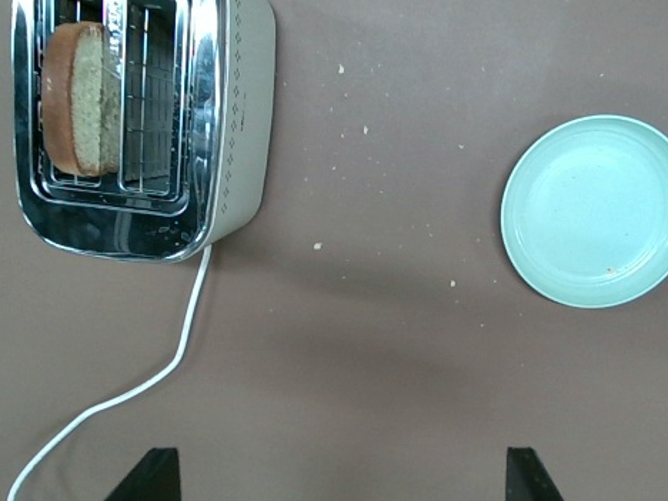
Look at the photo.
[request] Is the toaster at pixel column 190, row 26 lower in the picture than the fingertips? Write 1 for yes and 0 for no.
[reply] 0.
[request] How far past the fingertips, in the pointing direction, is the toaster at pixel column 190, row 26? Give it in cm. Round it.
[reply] Roughly 24 cm.
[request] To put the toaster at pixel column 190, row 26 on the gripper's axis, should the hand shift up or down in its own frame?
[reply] Go up.
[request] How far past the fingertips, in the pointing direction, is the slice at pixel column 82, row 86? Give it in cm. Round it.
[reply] Roughly 21 cm.
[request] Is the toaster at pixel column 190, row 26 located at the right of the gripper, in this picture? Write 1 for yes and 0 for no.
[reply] 0
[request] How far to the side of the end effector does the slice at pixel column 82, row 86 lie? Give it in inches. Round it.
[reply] It comes to 7 in to the left.
